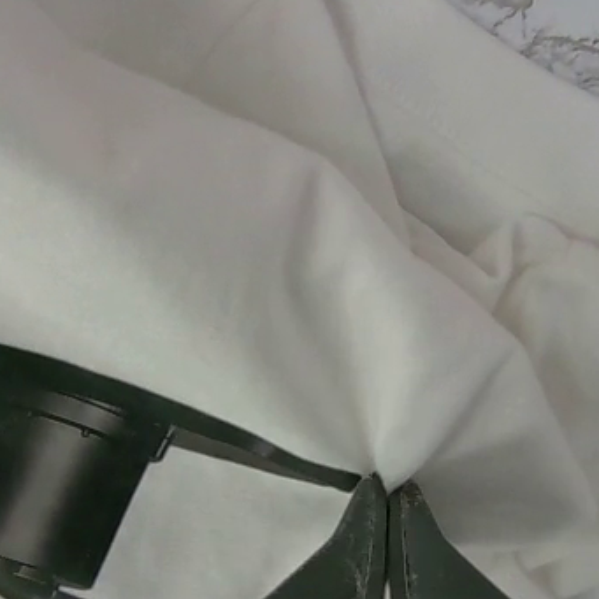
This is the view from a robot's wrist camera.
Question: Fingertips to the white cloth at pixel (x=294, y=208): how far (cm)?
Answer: It's 6.5cm.

